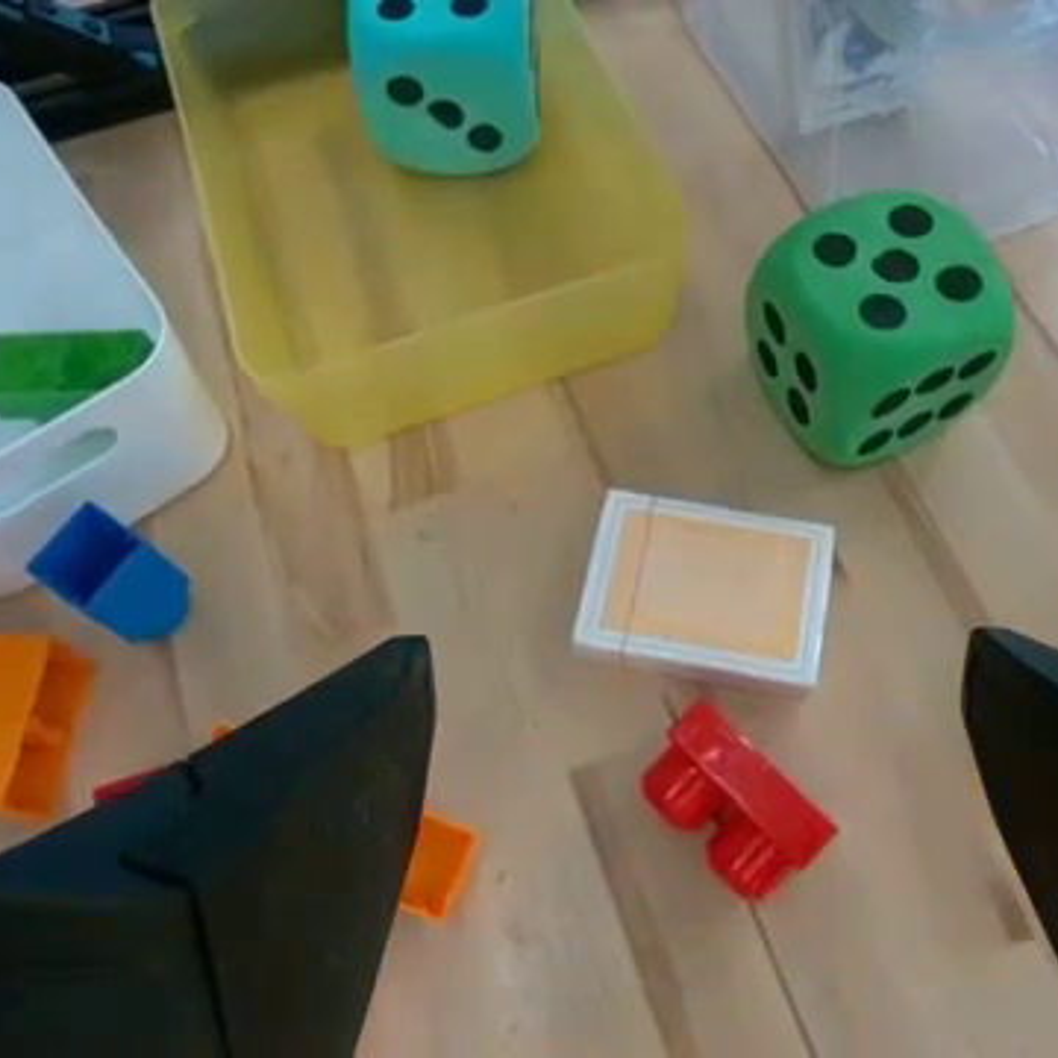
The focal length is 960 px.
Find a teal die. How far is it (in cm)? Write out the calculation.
Position in the image: (442, 72)
Edges: (357, 88), (536, 88)
Size in pixels = 536 - 357 = 179 px
Real size ~ 8.0 cm
Distance = focal length * real size / size in pixels = 960 * 8.0 / 179 = 42.9 cm
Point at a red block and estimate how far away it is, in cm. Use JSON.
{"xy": [736, 794], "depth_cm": 31.9}
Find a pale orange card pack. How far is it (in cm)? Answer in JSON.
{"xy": [706, 583], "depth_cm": 36.5}
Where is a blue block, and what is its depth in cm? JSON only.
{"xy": [107, 568], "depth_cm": 35.0}
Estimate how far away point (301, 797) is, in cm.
7.1
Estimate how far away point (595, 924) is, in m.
0.332
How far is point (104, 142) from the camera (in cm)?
50.8
